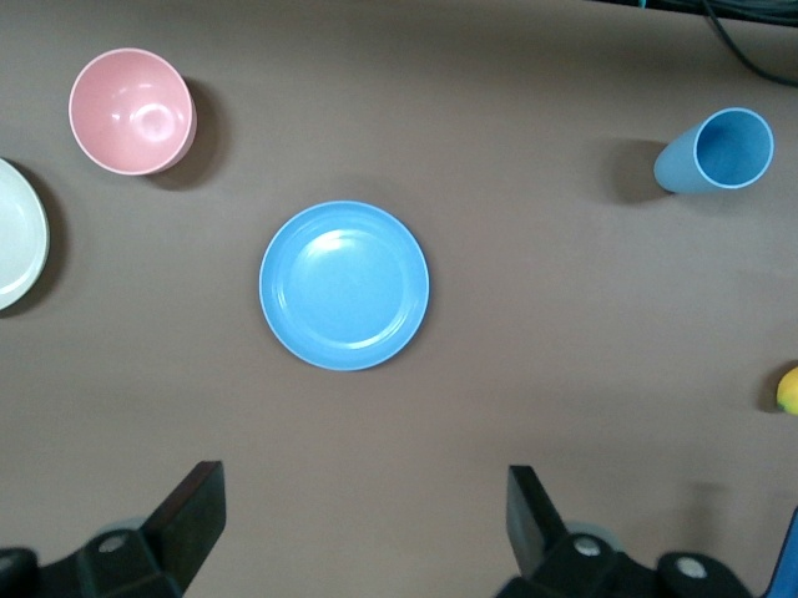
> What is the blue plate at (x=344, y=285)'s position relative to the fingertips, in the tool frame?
5.4cm to the left, 2.9cm up and 42.1cm forward to reach the blue plate at (x=344, y=285).
